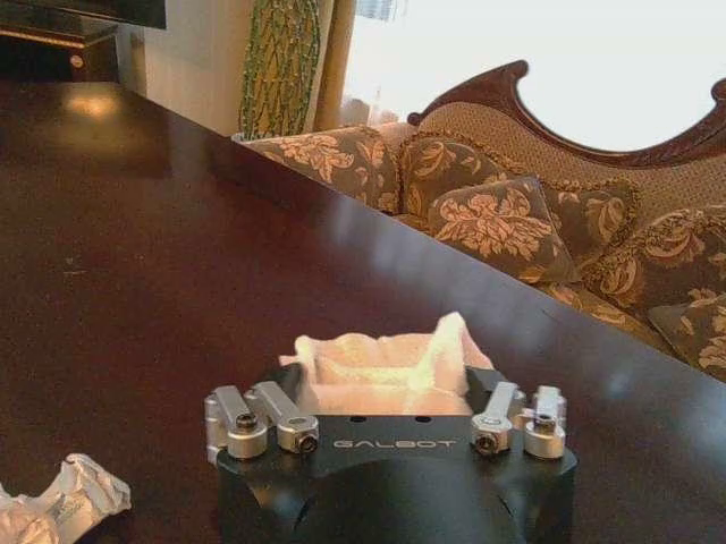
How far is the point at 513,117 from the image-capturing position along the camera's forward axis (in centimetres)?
146.2

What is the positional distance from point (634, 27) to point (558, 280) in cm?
81.9

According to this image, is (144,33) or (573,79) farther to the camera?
(144,33)

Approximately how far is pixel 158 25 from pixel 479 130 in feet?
4.884

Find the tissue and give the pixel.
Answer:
(386, 365)

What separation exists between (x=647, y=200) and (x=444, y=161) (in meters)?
0.564

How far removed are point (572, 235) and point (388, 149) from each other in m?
0.616

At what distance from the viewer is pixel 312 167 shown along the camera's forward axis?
3.917ft

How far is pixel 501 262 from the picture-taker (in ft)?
3.564

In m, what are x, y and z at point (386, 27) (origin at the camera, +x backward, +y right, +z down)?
(-2.300, 0.147, -1.296)

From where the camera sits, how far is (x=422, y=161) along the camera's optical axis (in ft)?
4.588

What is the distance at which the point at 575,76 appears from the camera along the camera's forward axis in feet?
4.667

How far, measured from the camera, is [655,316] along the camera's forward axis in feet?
3.308

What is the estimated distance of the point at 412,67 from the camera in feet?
7.399

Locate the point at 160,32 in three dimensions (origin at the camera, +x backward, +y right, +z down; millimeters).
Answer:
(-2171, -976, -1205)

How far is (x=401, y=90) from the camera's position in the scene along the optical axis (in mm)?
2339

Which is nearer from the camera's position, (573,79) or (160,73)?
(573,79)
